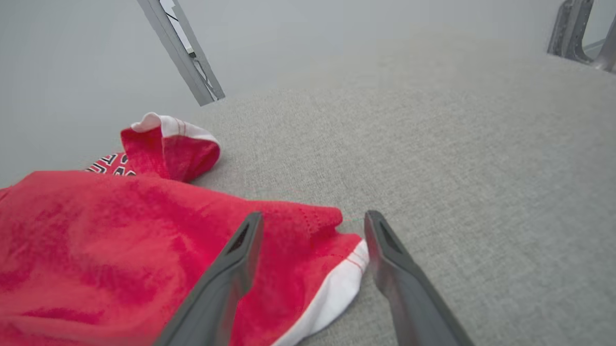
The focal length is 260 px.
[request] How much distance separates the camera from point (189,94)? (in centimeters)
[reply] Looks like 62.9 centimeters.
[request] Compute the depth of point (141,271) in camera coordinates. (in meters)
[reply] About 0.109 meters from the camera.
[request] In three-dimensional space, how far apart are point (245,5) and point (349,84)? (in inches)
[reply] Straight line: 16.8 inches.
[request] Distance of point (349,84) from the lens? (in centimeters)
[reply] Roughly 26.7 centimeters from the viewpoint.
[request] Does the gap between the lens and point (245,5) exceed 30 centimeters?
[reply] yes
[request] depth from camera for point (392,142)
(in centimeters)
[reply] I'd estimate 17.4 centimeters.
